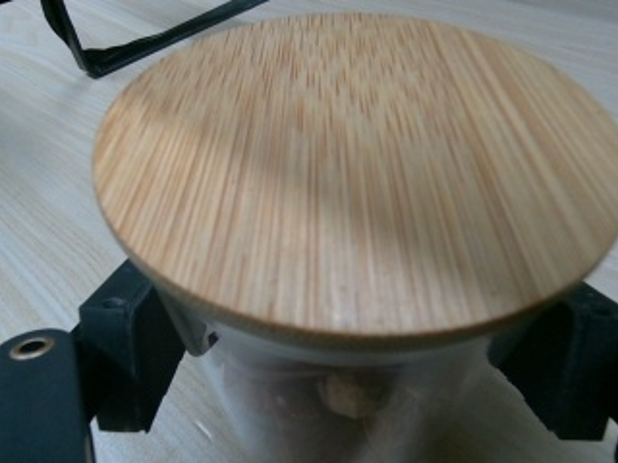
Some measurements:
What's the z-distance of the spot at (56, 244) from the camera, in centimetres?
About 15.7cm
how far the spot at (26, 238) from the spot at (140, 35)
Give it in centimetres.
About 18.3cm
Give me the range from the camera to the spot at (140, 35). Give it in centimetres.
About 28.1cm
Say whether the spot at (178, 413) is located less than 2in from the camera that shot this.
Nope
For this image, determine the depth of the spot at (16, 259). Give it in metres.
About 0.151m
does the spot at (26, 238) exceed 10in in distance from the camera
Nope
